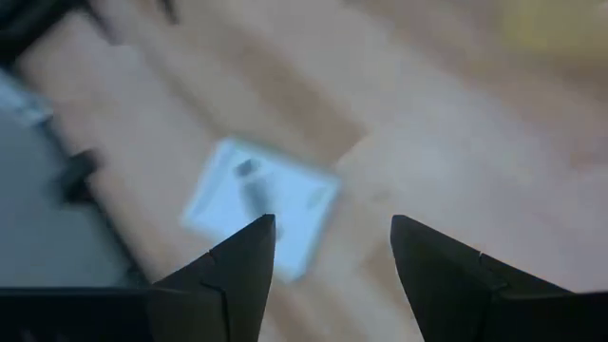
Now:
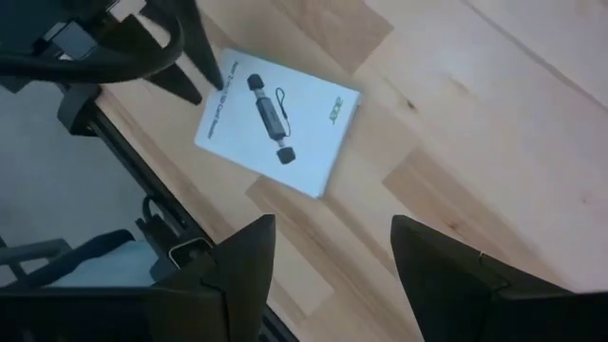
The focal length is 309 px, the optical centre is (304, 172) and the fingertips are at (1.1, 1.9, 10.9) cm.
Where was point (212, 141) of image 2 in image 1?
[200, 217]
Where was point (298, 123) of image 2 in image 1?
[282, 206]
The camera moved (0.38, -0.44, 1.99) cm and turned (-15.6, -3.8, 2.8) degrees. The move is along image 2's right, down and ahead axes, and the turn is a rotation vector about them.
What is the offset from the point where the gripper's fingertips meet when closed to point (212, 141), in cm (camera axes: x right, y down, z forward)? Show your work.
Same point in image 1: (200, 217)
Lens distortion: small
Corrected for the turn = (200, 217) rotated by (15.6, 3.8, -2.8) degrees = (223, 137)
Shift in x = 223 - 212 = 11 px
Pixels from centre = 223 - 304 = -81 px
Depth = (focal length * move right - pixels from centre * move ahead) / shift = (309 * 0.38 - (-81) * 1.99) / 11 = (117.42 - (-161.19)) / 11 = 278.61 / 11 = 25.3 cm
Right of the camera = (x - centre x) * depth / focal length = (212 - 304) * 25.3 / 309 = -7.5 cm
Down from the camera = (y - centre y) * depth / focal length = (141 - 172) * 25.3 / 309 = -2.5 cm
From the fingertips = (right, down, depth) - fingertips = (-7.5, -2.5, 25.3) - (1.1, 1.9, 10.9) = (-8.6, -4.4, 14.4) cm
Would closing now pinch that exact spot? no
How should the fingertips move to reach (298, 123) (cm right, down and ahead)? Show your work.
Same point in image 1: (282, 206)
Lens distortion: small
Corrected for the turn = (282, 206) rotated by (15.6, 3.8, -2.8) degrees = (302, 122)
Shift in x = 302 - 298 = 4 px, too small to triangulate
Depth ≈ 23.9 cm
Right of the camera = (x - centre x) * depth / focal length = (298 - 304) * 23.9 / 309 = -0.5 cm
Down from the camera = (y - centre y) * depth / focal length = (123 - 172) * 23.9 / 309 = -3.8 cm
From the fingertips = (right, down, depth) - fingertips = (-0.5, -3.8, 23.9) - (1.1, 1.9, 10.9) = (-1.6, -5.7, 13.0) cm
Would closing now pinch that exact spot? no
